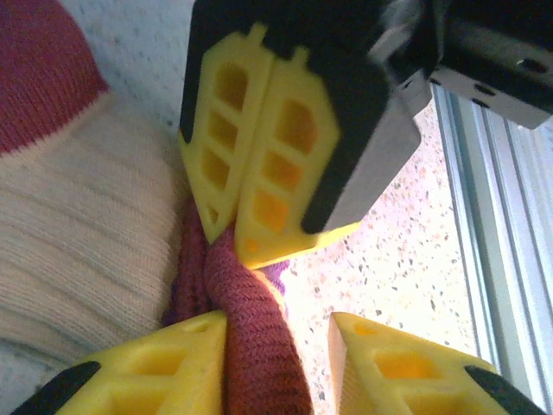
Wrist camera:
The actual distance between point (537,367) and point (293,322) is close to 16.8 centimeters.
The distance separating point (112,25) and point (348,218) is roughly 12.0 centimeters.
Point (523,152) appears at a camera distance of 26.9 centimeters.
Relative to the camera, point (537,367) sits at a depth of 19.7 centimeters.
Measured from the camera, point (538,205) sits behind point (293,322) by 12.4 centimeters.
The distance between the camera and point (112,25) comes out to 13.1 centimeters.
The depth of point (348,218) is 8.7 centimeters.
Point (197,224) lies at roughly 11.3 centimeters from the camera.
